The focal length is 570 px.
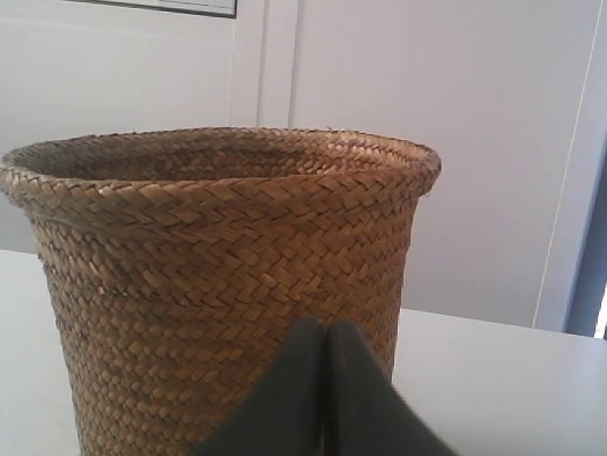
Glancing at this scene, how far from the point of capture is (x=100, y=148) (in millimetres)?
411

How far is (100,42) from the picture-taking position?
3.432 ft

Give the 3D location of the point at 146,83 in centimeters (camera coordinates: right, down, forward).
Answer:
(-28.6, -26.2, 104.6)

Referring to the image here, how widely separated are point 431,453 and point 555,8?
94.7 centimetres

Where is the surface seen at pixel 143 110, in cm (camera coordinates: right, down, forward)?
(-29.3, -21.7, 105.9)

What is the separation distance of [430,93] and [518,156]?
17.9cm

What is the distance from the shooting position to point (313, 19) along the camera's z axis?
0.947 m

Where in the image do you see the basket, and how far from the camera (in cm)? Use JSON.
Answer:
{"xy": [212, 293], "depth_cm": 26.3}

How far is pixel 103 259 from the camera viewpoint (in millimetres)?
270

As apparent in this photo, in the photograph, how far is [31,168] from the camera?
0.338 metres

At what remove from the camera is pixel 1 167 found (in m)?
0.285

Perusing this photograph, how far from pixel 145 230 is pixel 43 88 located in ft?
3.211

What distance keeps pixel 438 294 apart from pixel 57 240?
82.6 cm

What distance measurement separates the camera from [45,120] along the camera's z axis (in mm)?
1109

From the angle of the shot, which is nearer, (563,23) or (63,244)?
(63,244)

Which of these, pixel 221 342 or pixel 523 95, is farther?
pixel 523 95

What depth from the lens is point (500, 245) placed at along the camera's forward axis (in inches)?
38.21
